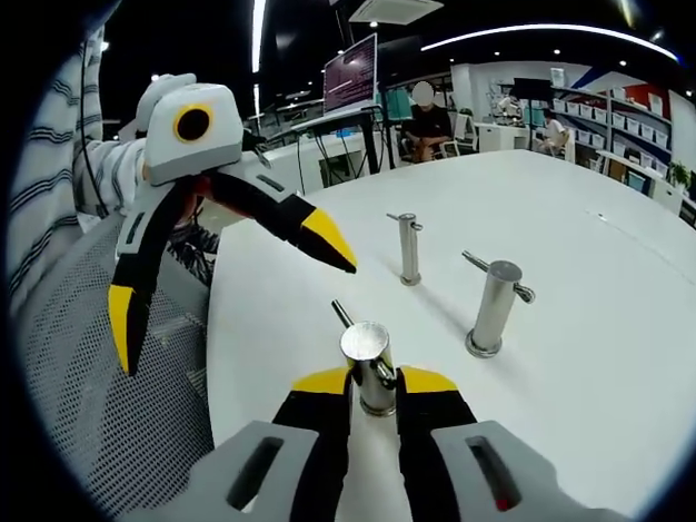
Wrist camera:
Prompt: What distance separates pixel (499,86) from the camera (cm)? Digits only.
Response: 332.0

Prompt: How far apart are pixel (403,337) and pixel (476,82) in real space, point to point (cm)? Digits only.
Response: 627.2

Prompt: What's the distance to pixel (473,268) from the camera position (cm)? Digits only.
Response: 20.4

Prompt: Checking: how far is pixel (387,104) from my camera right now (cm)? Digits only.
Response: 152.9

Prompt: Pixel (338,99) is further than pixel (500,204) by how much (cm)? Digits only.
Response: 35.3

